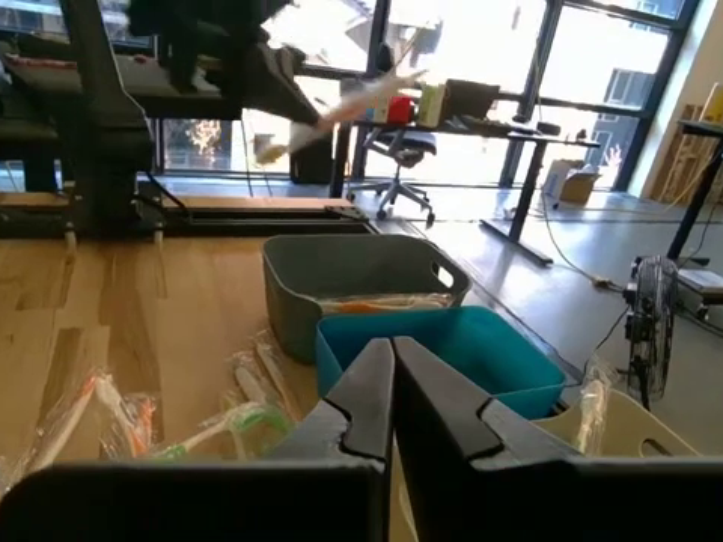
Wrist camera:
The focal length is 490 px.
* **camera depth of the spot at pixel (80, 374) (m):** 0.41
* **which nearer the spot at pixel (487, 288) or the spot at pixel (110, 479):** spot at pixel (110, 479)
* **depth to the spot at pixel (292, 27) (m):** 3.29
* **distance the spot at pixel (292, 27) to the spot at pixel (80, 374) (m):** 3.38
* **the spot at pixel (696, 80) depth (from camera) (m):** 4.32
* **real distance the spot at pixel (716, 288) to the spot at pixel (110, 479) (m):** 3.37
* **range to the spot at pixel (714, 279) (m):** 2.87
